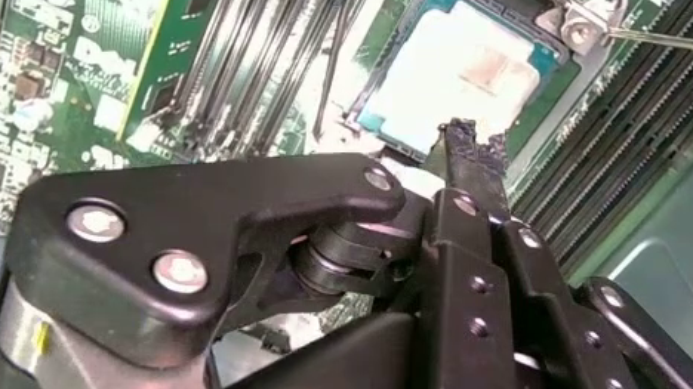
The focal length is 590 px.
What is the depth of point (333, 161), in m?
0.11
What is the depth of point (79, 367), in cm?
6.5
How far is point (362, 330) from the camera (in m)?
0.08
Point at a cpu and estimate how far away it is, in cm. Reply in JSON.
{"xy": [453, 79], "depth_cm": 18.4}
